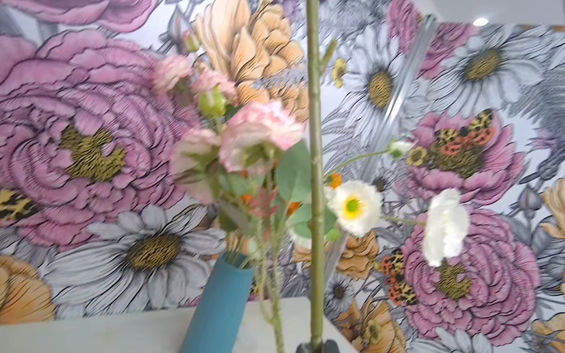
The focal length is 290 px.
Which is closer to where the photo was taken from, the spot at pixel (394, 305) or the spot at pixel (337, 302)?
spot at pixel (394, 305)
What's the camera's distance to the spot at pixel (163, 172) (centimeters)?
63.3
Can you tell how far the spot at pixel (188, 14) is from the camera (centimeters)?
57.7
Report the depth value at the spot at pixel (100, 74). (in centimeters)
53.4
what depth is the spot at pixel (516, 199) at
(in centimeters)
63.9
Looking at this photo, what's the depth of the spot at pixel (407, 247) (centimeters)?
82.5
how far away is the spot at pixel (516, 199) from the spot at pixel (394, 305)
(in centimeters)
42.5
